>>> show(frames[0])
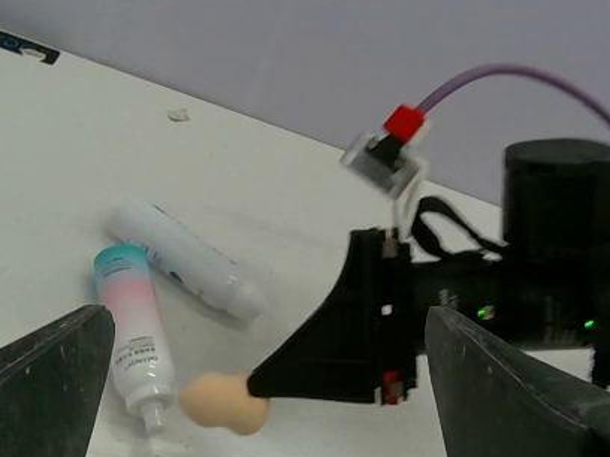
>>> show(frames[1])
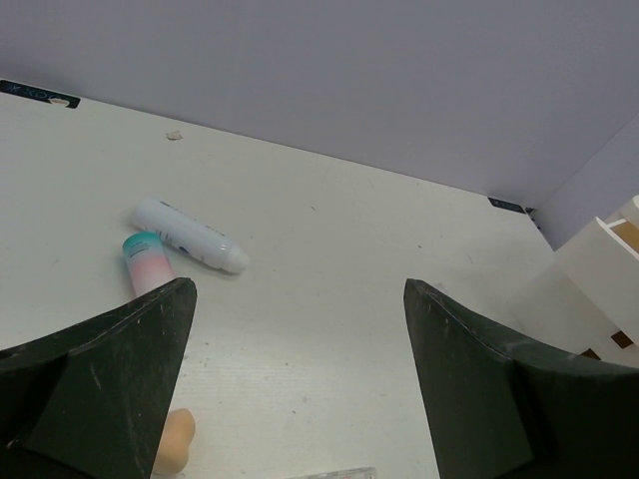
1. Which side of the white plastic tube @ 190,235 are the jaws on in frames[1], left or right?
right
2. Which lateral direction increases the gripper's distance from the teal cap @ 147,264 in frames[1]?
right
